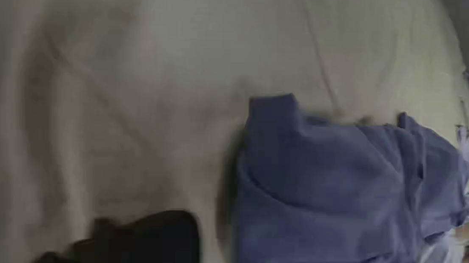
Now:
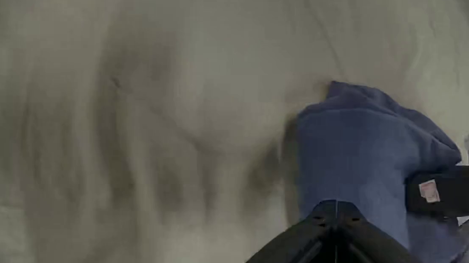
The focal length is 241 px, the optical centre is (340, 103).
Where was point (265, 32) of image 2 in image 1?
[248, 11]
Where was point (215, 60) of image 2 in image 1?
[185, 34]
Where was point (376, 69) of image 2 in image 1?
[355, 71]
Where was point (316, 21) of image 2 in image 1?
[303, 8]
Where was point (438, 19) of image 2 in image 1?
[417, 28]
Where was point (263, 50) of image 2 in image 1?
[242, 31]
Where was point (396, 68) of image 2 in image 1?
[374, 72]
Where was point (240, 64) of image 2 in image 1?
[214, 43]
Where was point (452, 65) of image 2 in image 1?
[424, 76]
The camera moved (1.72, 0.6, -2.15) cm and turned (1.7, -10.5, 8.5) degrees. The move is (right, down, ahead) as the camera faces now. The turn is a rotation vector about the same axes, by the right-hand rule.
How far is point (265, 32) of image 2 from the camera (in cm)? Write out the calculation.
Same point in image 1: (248, 11)
Lens distortion: too large to triangulate
Estimated depth ≈ 18.9 cm
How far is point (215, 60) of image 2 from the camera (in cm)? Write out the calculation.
Same point in image 1: (185, 34)
Lens distortion: too large to triangulate
Estimated depth ≈ 15.1 cm
